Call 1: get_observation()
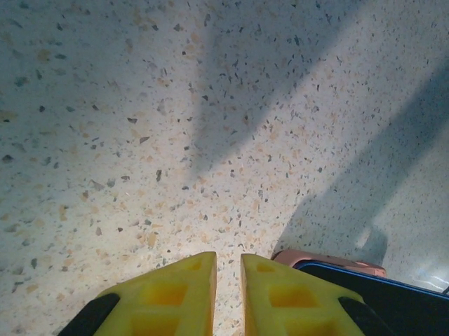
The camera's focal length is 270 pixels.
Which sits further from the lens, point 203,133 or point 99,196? point 203,133
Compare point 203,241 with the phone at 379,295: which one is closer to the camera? point 203,241
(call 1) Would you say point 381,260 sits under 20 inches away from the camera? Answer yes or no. yes
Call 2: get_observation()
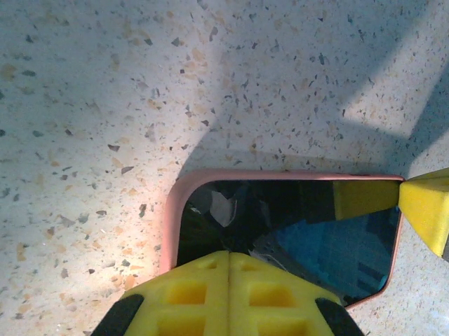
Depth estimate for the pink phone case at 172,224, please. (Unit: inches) 3.3 inches
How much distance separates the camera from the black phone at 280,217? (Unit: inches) 4.3 inches
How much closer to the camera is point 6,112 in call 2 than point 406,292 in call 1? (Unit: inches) 3.2 inches
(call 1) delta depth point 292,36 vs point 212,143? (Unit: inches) 0.8 inches
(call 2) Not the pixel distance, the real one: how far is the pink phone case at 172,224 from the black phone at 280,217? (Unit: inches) 1.8 inches
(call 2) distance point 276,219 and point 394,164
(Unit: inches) 4.2 inches
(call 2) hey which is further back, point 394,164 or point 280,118 point 394,164
